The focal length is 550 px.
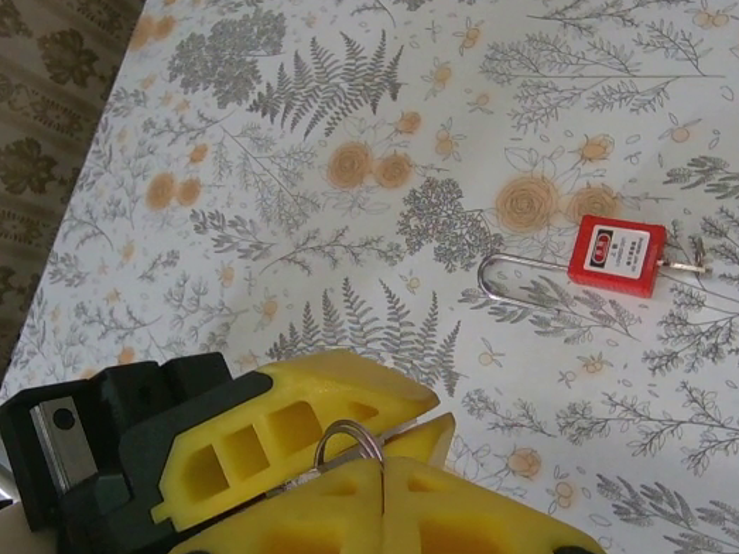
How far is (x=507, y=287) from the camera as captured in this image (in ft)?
1.163

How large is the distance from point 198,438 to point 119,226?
0.496m

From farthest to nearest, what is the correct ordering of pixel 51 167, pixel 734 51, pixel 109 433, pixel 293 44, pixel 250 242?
pixel 51 167, pixel 293 44, pixel 250 242, pixel 734 51, pixel 109 433

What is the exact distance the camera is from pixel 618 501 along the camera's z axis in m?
0.297

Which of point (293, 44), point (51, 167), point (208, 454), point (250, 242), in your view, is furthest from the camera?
point (51, 167)

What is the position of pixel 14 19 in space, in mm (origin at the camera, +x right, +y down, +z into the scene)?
(-392, -285, 604)

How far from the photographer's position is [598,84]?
1.173 ft

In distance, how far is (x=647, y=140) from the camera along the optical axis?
1.096 ft

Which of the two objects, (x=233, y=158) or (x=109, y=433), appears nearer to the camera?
(x=109, y=433)

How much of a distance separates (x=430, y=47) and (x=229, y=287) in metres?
0.254

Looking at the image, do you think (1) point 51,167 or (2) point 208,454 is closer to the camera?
(2) point 208,454

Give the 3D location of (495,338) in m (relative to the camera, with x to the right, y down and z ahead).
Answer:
(0.080, 0.039, 0.350)

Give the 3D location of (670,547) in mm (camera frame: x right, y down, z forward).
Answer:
(155, 140, 281)

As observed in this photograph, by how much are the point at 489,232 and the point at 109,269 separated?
0.388 meters

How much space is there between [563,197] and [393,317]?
5.45 inches

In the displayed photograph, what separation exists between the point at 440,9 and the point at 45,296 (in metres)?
0.496

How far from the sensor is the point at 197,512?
0.121 metres

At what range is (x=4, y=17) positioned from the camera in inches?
23.49

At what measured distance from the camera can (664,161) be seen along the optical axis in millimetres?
327

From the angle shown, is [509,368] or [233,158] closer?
[509,368]

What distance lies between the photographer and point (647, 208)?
32.5cm

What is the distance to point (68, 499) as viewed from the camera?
5.27 inches

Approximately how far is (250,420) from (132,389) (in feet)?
0.184
